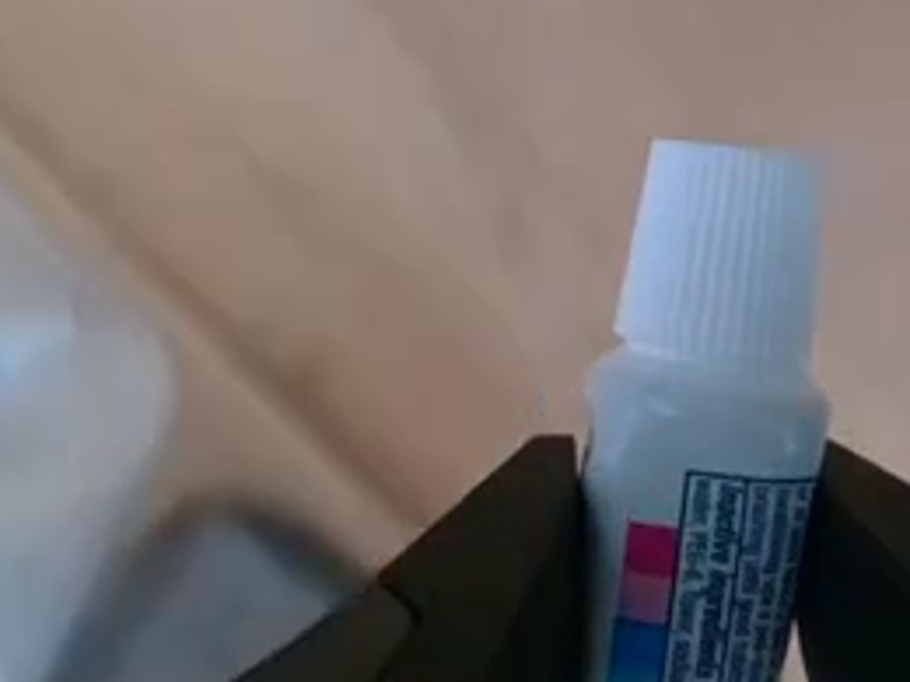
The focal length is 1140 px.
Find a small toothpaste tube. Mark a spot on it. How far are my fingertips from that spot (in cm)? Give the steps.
Where the fingertips would meet: at (688, 499), depth ~ 11.0 cm
Small toothpaste tube: at (708, 410), depth ~ 9.1 cm
Ahead = object depth - fingertip depth = 9.1 - 11.0 = -1.9 cm
Right of the fingertips ~ 0.0 cm
Down from the fingertips ~ -1.0 cm
Distance = sqrt(ahead**2 + right**2 + down**2) = sqrt((-1.9)**2 + 0.0**2 + (-1.0)**2) = 2.1 cm
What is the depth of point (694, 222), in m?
0.09
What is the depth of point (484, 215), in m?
0.19
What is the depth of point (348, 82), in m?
0.19
